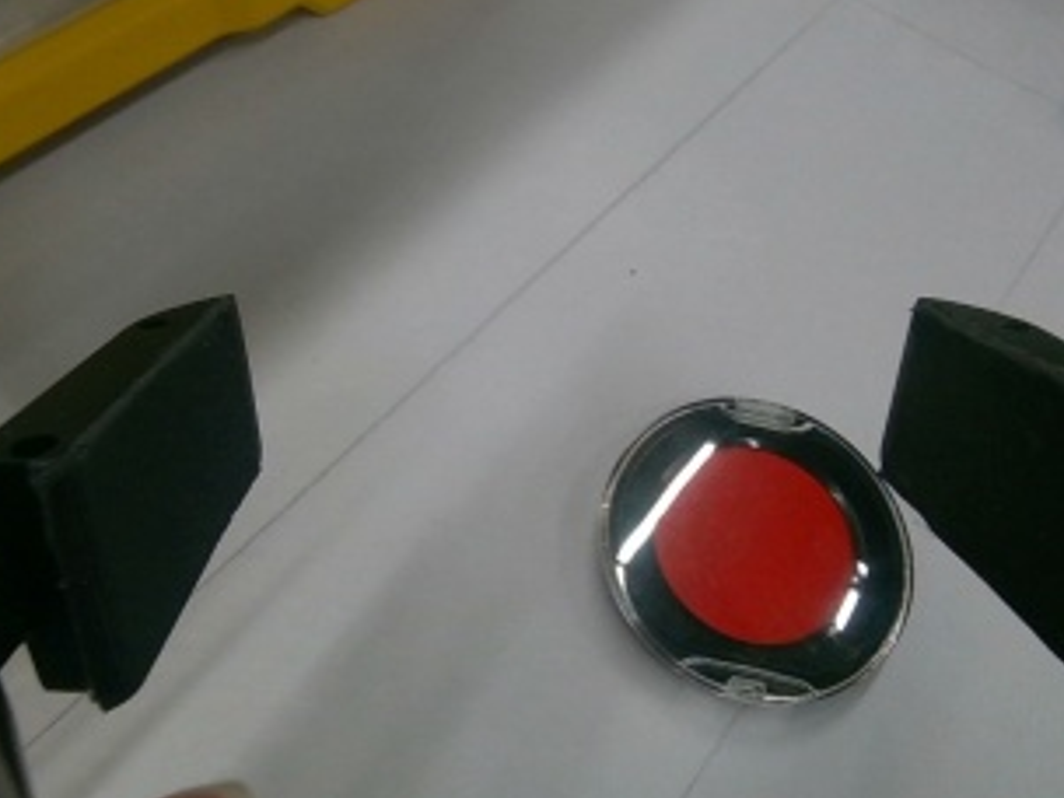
What's the grasp width for the round red compact in inches? Answer in JSON.
Answer:
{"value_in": 2.4}
Estimate how far from the lens the round red compact is. (Unit: inches) Answer in JSON.
Answer:
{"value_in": 5.9}
